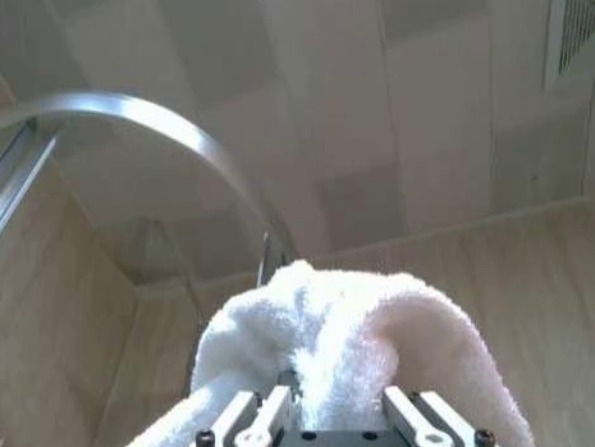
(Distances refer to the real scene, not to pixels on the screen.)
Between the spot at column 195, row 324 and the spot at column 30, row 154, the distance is 0.91 meters.
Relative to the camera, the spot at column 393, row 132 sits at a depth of 1.50 meters.
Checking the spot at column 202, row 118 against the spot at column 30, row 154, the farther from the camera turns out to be the spot at column 202, row 118.
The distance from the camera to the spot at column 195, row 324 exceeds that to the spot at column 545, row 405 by 0.59 meters.
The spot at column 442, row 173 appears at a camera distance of 1.56 meters.
